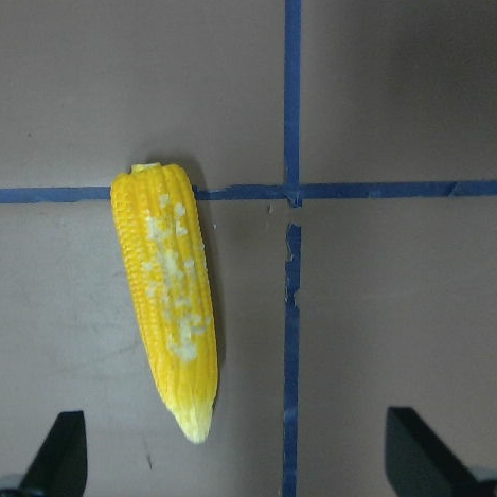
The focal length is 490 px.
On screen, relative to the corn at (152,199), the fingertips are lower.
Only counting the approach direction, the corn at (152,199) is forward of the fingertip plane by 13.0 centimetres.
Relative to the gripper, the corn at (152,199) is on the left.
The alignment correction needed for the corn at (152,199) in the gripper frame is 3.7 centimetres to the left and 6.9 centimetres up.
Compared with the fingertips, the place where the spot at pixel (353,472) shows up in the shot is lower.
